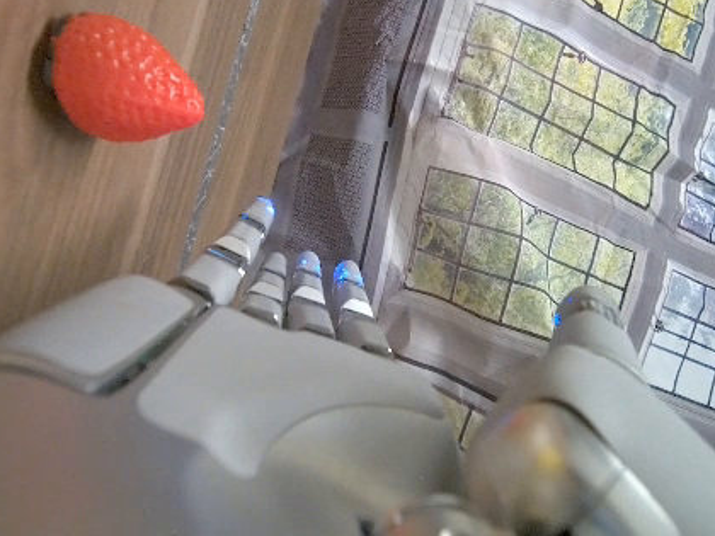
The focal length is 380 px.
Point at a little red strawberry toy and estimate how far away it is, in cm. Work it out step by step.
Position in the image: (121, 77)
Edges: (68, 120), (159, 42)
Size in pixels = √((159 - 68)² + (120 - 42)²) = 120 px
Physical size ≈ 4.2 cm
Distance from the camera = focal length × physical size / size in pixels = 380 × 4.2 / 120 = 13.3 cm
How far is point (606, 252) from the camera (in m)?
0.56
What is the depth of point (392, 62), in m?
0.53
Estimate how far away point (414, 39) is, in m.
0.53
